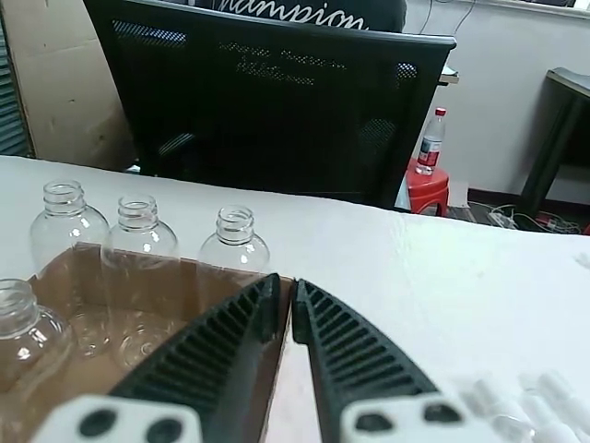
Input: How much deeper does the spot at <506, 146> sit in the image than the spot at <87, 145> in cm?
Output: by 80.8 centimeters
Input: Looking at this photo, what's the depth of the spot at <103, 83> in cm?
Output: Approximately 134.4 centimeters.
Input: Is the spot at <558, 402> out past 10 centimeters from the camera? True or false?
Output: True.
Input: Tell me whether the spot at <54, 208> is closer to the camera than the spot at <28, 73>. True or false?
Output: True.
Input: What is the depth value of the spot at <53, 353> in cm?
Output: About 15.6 centimeters from the camera.
